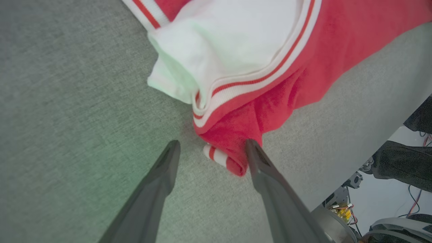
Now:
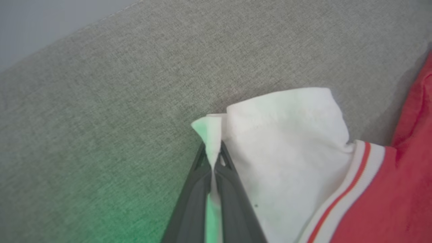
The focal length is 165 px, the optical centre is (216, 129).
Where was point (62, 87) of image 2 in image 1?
out of view
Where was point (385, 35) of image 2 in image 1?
out of view
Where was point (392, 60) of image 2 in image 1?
out of view
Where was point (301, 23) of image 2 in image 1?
out of view
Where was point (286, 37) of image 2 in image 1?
out of view
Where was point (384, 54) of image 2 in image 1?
out of view
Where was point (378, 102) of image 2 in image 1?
out of view
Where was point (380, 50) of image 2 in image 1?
out of view
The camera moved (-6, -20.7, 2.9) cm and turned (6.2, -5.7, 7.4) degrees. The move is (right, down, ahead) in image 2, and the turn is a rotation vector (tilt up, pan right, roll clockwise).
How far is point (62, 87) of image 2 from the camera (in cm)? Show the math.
Match in image 1: out of view, so can't triangulate
Estimated depth: about 8.0 cm
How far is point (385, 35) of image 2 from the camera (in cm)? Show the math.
Match in image 1: out of view, so can't triangulate
Estimated depth: about 13.3 cm
